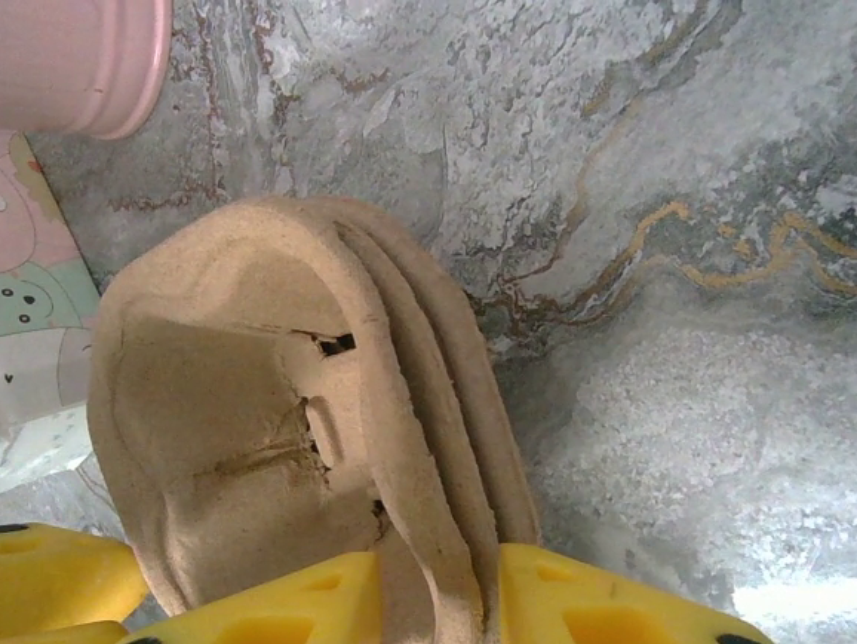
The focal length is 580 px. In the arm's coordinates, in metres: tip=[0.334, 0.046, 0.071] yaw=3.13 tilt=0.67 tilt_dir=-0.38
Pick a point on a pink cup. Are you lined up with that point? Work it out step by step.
Pink cup: pixel (42, 66)
Going straight down, the gripper lands at: (449, 567)
Gap right in the picture ≈ -0.154 m
Gap up in the picture ≈ 0.106 m
Picture right, in the arm's axes = (cos(yaw), sin(yaw)) = (cos(3.13), sin(3.13)) = (-1.000, 0.012)
Picture up, in the arm's axes = (-sin(yaw), cos(yaw)) = (-0.012, -1.000)
Move = gap right × picture right + gap up × picture up = -0.154 × (-1.000, 0.012) + 0.106 × (-0.012, -1.000) = (0.153, -0.108) m
Goal = tip + move = (0.334, 0.046) + (0.153, -0.108) = (0.487, -0.062) m
Distance to move = √(0.153² + (-0.108)²) = 0.187 m
Lined up (within 0.02 m)? 0.187 ≥ 0.02, so no
